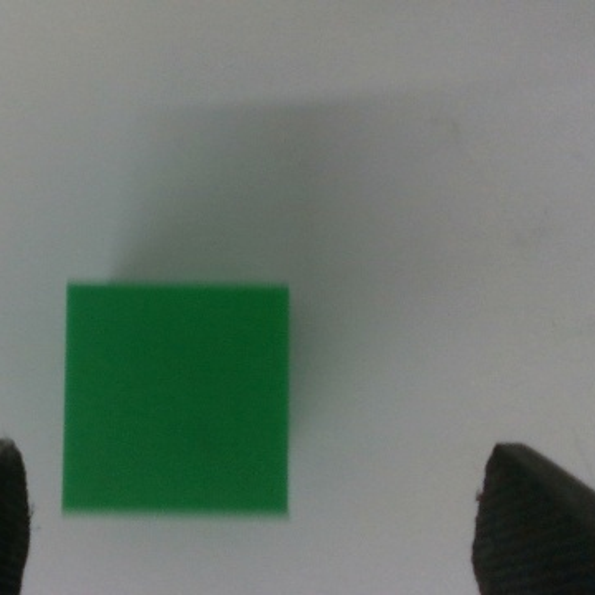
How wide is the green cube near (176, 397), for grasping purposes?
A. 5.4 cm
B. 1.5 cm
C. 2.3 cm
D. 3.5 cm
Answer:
A.
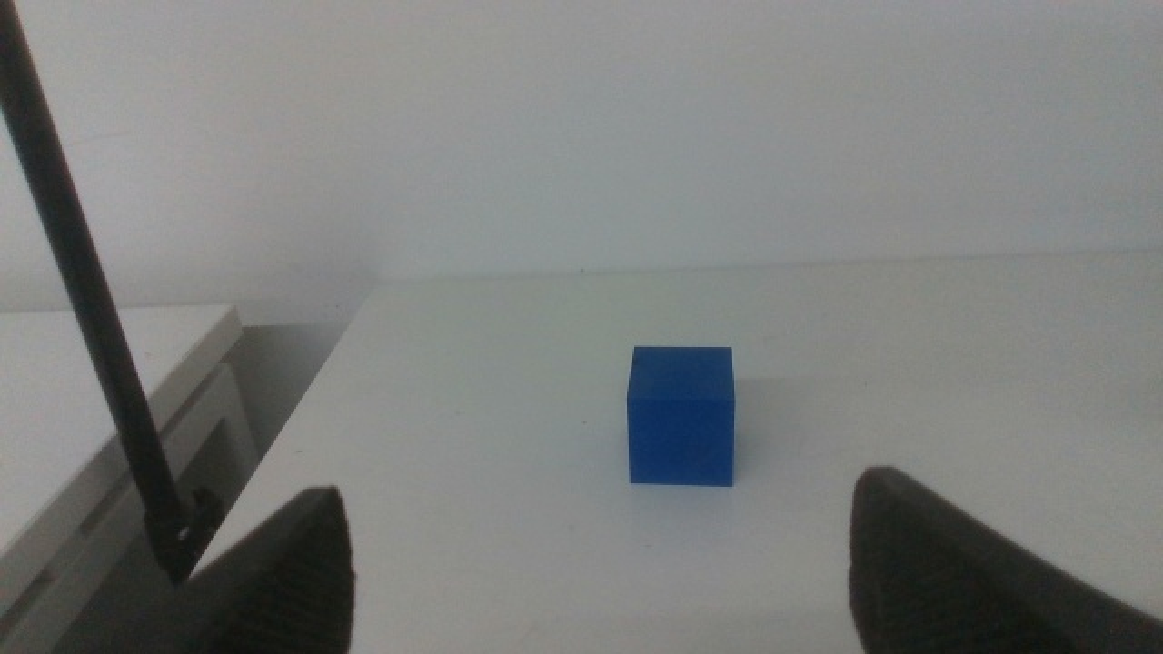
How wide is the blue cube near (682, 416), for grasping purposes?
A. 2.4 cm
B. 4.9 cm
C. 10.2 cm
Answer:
B.
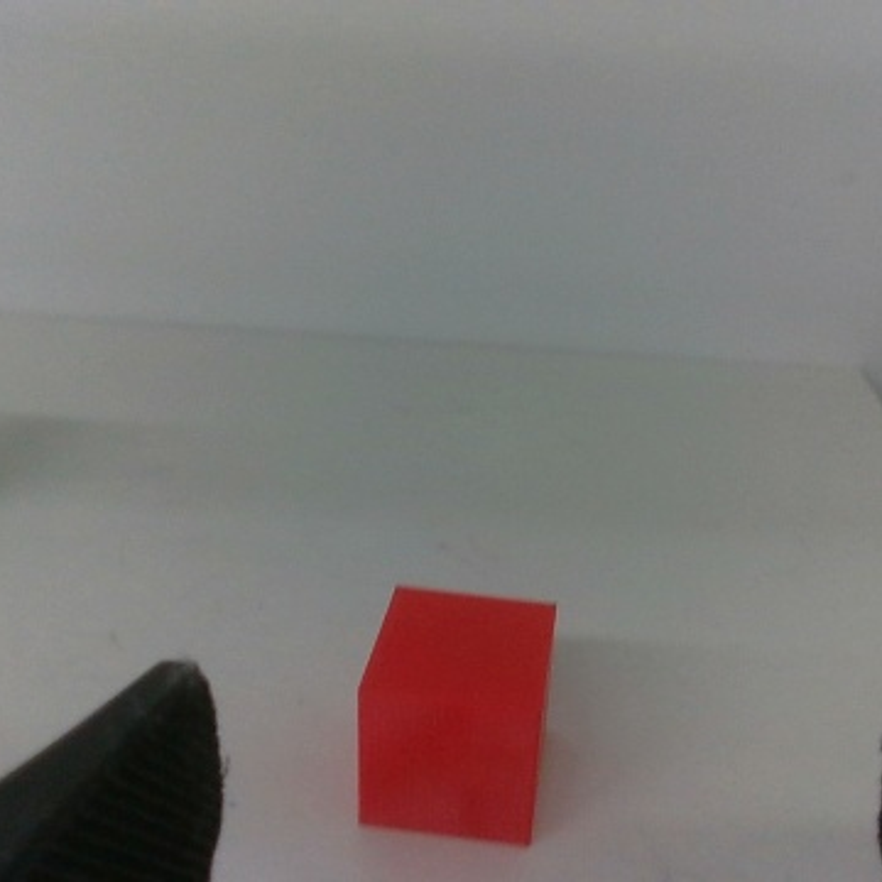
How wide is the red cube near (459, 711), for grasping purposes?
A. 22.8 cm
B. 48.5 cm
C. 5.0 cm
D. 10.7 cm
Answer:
C.
